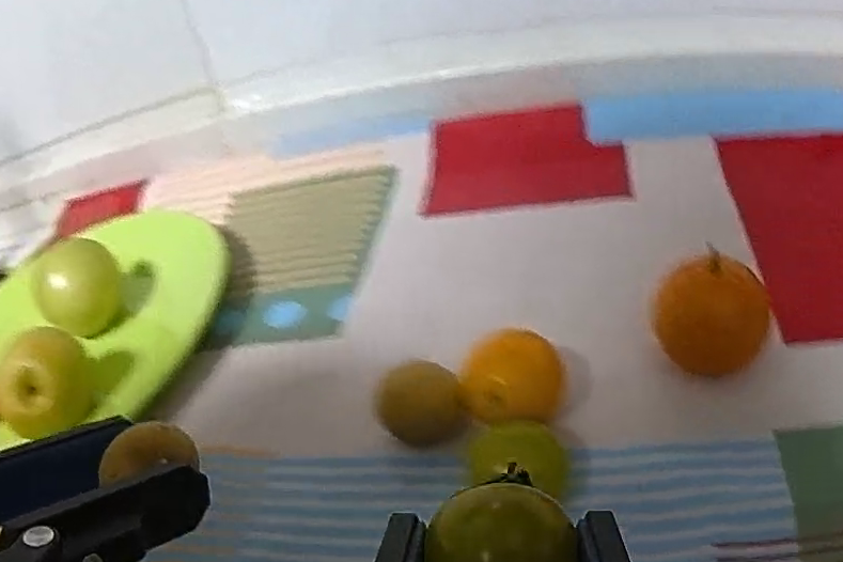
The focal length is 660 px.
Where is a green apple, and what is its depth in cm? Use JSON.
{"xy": [77, 281], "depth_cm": 27.0}
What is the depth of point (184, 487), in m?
0.140
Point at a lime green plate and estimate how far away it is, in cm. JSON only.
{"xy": [172, 258], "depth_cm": 31.6}
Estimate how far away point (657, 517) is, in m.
0.183
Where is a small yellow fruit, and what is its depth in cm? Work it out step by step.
Position in the image: (511, 377)
Opposite edges: (460, 376), (565, 374)
Apparent span = sqrt((565 - 460)**2 + (376 - 374)**2) = 105 px
Real span ~ 3.2 cm
Distance from the camera = focal length * real span / apparent span = 660 * 3.2 / 105 = 20.1 cm
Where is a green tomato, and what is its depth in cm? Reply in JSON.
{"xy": [499, 546], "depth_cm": 10.7}
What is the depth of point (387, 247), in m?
0.305
